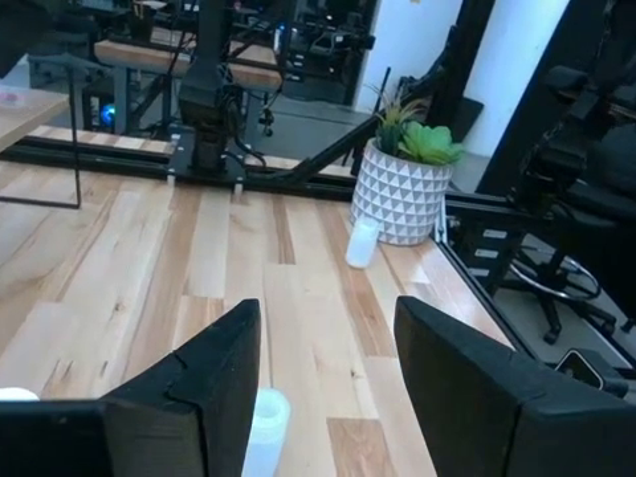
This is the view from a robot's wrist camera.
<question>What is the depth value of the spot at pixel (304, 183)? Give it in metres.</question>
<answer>0.746 m, roughly.</answer>
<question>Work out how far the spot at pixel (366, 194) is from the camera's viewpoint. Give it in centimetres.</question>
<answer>It's about 64.9 cm away.</answer>
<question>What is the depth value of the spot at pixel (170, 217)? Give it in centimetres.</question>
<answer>It's roughly 57.7 cm from the lens.</answer>
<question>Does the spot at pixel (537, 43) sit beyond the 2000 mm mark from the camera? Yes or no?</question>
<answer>Yes.</answer>
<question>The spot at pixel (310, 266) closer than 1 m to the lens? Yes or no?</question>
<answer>Yes.</answer>
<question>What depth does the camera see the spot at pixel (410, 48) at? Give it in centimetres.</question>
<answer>Estimated at 444.8 cm.</answer>
